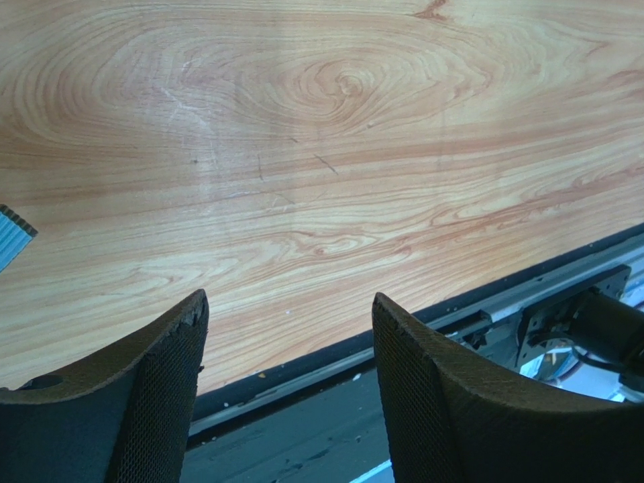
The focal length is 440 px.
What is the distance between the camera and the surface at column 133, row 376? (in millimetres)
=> roughly 77 mm
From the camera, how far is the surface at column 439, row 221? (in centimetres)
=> roughly 31.0 cm
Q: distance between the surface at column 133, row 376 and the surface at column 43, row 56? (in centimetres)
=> roughly 13.0 cm
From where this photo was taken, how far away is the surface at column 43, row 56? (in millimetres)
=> roughly 145 mm
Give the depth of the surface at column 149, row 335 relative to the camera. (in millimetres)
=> roughly 99 mm
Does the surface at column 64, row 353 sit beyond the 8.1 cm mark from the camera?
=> yep
